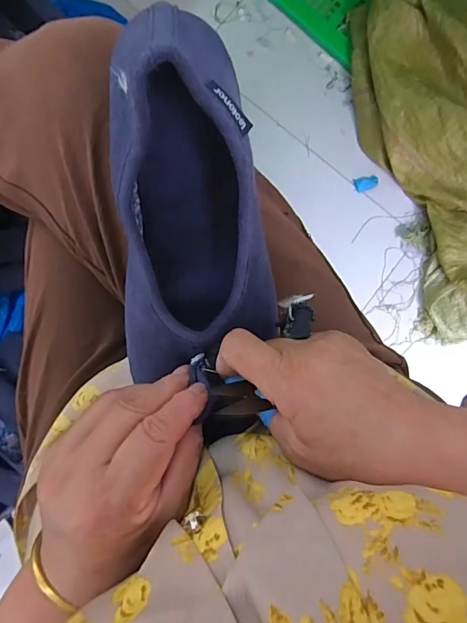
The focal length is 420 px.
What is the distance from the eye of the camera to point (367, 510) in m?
0.182

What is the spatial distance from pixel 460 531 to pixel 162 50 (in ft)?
0.776

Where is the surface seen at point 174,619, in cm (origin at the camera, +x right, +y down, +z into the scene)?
(-2.1, 11.3, 15.7)

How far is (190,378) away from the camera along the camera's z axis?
0.258 m

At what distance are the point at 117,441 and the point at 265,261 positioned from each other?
14.1 centimetres

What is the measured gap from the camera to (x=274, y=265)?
30.7cm

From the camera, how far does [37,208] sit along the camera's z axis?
32.1 centimetres

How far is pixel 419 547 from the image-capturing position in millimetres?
164

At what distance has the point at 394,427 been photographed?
211mm

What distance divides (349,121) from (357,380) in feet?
2.685

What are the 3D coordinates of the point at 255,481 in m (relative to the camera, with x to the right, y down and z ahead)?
(0.013, 0.092, 0.230)

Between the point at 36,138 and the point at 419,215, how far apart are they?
79.6 cm

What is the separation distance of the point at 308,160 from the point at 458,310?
445 millimetres

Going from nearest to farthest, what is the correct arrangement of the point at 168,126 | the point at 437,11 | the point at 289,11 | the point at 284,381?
the point at 284,381 → the point at 168,126 → the point at 437,11 → the point at 289,11

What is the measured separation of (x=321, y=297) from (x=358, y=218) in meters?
0.602

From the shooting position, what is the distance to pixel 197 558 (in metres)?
0.180

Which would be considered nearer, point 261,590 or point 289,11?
point 261,590

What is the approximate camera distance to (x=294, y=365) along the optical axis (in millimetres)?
217

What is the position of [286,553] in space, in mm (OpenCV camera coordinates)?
(22, 97, 170)

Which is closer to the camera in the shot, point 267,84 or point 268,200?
point 268,200

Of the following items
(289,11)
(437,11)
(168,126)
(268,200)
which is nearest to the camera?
(168,126)

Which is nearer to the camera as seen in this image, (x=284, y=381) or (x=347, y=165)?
(x=284, y=381)

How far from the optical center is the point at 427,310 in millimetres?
851
